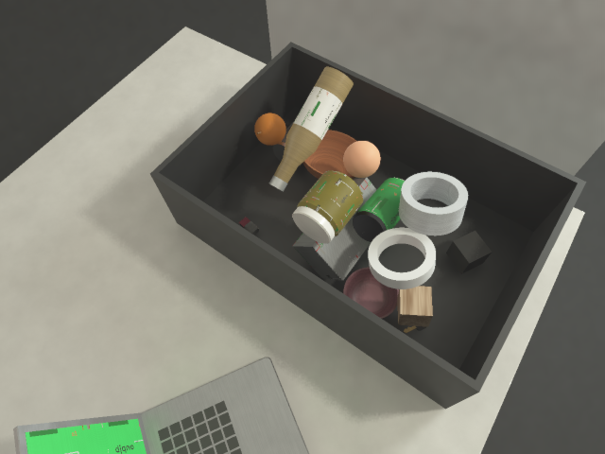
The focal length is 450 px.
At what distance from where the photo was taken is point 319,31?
4.696 ft

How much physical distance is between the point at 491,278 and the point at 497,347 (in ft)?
0.823

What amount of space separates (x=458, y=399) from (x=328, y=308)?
22.9 centimetres

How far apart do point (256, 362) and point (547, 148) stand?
3.385 feet

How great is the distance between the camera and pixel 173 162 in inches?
30.51

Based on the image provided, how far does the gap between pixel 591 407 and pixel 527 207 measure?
86.0cm

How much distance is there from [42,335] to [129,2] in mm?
2057

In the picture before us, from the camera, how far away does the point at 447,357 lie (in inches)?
29.95

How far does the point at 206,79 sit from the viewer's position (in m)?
1.100

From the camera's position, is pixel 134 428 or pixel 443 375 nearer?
pixel 443 375

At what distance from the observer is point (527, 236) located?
868 mm

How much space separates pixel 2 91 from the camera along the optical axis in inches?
78.94

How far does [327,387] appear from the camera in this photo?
744 millimetres

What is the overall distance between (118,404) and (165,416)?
0.290ft

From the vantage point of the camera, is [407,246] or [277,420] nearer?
[277,420]

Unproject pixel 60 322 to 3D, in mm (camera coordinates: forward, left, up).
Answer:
(809, 439, -172)

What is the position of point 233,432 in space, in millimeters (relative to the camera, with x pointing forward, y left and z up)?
(702, 108, -323)

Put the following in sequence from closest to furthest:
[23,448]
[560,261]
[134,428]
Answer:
[23,448]
[134,428]
[560,261]

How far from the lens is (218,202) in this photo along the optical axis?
0.922 m

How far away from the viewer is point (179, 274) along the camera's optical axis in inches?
33.43

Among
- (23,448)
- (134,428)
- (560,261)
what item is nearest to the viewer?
(23,448)

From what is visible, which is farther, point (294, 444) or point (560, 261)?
point (560, 261)

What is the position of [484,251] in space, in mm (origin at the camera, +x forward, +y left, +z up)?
(801, -326, -43)
